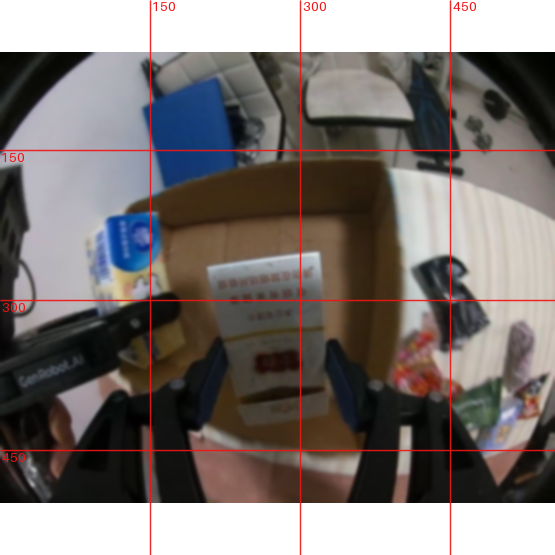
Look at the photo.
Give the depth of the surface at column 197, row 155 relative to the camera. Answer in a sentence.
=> The camera is separated from the surface at column 197, row 155 by 23.3 inches.
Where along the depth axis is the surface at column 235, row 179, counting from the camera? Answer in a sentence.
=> The distance between the lens and the surface at column 235, row 179 is 7.5 inches.
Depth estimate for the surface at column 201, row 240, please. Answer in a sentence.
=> The surface at column 201, row 240 sits 12.3 inches from the camera.
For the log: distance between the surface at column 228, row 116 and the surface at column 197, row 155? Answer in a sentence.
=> Going straight from the surface at column 228, row 116 to the surface at column 197, row 155 covers 8.2 inches.
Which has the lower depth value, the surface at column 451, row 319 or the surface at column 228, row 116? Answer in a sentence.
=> Out of the surface at column 451, row 319 and the surface at column 228, row 116, closest to the camera is the surface at column 451, row 319.
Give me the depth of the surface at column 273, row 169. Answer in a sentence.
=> From where the picture was taken, the surface at column 273, row 169 is about 6.8 inches away.
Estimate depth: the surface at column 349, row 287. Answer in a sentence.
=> In this image, the depth of the surface at column 349, row 287 is roughly 9.5 inches.
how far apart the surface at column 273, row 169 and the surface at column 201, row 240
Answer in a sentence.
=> The 3D distance between the surface at column 273, row 169 and the surface at column 201, row 240 comes to 7.2 inches.
